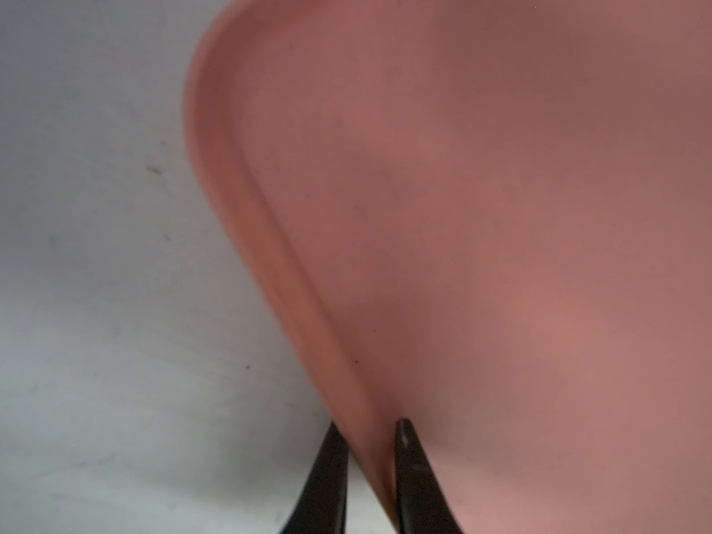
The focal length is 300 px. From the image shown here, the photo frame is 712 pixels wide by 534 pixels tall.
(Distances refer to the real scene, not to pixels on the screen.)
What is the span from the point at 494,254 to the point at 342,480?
70 mm

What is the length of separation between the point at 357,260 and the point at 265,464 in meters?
0.062

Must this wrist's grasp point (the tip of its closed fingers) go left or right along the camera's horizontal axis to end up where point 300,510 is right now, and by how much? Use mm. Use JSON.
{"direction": "left", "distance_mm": 17}

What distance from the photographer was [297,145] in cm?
8.7

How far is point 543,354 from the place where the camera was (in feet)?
0.305

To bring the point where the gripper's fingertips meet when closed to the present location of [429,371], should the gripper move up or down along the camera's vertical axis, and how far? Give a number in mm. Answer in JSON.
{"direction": "up", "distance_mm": 18}

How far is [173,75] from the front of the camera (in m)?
0.079

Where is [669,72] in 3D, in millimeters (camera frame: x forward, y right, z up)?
(85, 97, 56)

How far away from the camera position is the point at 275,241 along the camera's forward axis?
0.088 metres

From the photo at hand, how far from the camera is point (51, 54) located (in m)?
0.079

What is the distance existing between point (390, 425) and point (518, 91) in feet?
0.339

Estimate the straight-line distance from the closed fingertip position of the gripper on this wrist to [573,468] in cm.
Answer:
6.9

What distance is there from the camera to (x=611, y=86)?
0.087 metres

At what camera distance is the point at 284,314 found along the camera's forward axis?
8.5cm

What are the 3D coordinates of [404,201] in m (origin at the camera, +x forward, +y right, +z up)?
(0.088, 0.015, 0.018)

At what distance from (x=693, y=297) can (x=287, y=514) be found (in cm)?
14.4

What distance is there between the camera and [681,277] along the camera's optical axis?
0.091 metres

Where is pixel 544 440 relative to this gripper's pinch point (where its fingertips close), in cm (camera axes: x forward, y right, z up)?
(0.0, 5.6, -0.5)

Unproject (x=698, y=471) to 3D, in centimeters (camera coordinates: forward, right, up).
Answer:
(9.6, 11.7, -6.5)

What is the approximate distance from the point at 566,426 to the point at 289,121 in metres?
0.125

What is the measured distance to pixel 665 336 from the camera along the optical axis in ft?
0.305
